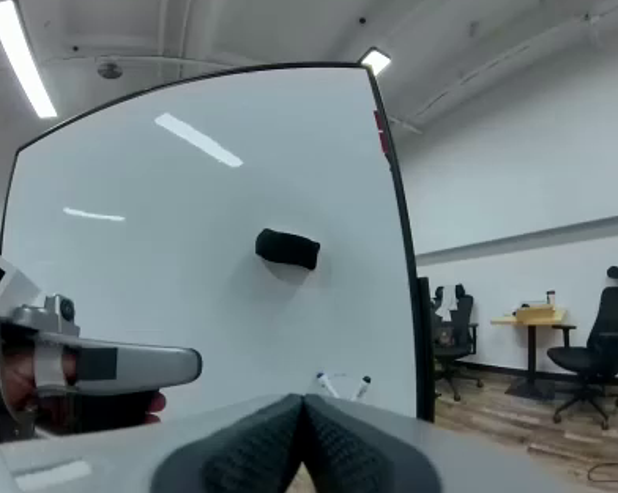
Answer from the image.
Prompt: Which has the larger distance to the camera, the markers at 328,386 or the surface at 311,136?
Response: The surface at 311,136, it's more distant.

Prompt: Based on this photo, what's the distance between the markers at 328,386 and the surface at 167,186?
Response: Just about 0.54 metres.

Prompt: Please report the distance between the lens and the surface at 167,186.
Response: That's 0.48 metres.

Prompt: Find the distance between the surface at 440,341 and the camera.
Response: Roughly 2.27 metres from the viewpoint.

